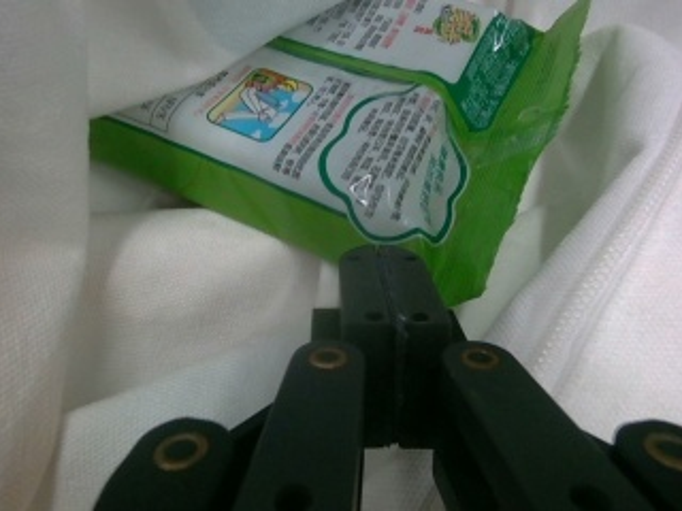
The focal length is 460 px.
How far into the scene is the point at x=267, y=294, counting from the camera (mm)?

121 mm

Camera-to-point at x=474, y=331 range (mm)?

115 mm

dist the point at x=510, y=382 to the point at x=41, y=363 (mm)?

87 mm

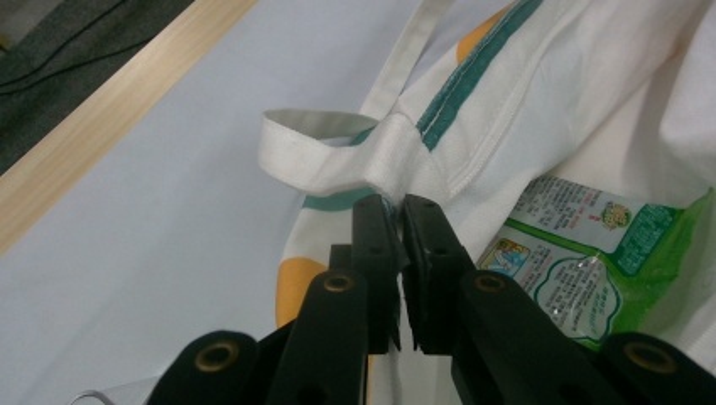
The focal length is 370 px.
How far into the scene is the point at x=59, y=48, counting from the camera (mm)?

1147 mm

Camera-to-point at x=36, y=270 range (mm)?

261 mm

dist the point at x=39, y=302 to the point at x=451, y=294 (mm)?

304 mm

